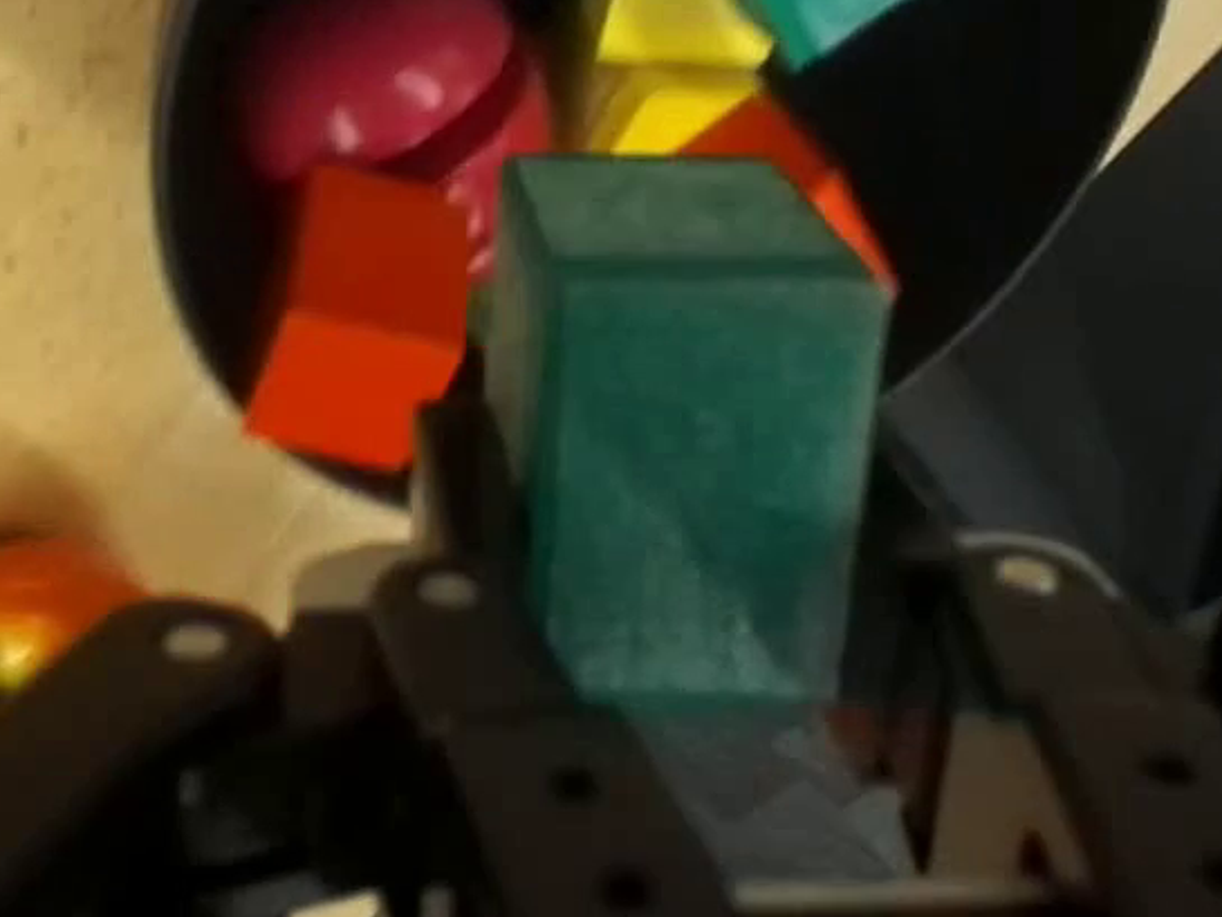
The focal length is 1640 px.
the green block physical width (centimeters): 3.2
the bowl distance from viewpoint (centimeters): 29.1
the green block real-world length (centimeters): 5.4
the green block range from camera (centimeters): 14.0
